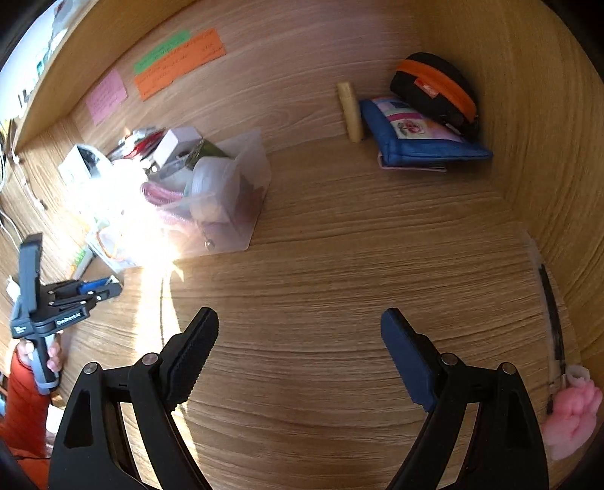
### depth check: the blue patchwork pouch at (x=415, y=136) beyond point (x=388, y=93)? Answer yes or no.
no

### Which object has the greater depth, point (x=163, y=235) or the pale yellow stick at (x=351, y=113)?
the pale yellow stick at (x=351, y=113)

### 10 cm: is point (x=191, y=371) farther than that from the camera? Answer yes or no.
no

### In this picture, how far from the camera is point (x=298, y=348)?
around 14.2 cm

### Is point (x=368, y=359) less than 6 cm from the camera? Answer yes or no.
no

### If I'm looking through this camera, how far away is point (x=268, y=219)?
around 25.2 cm

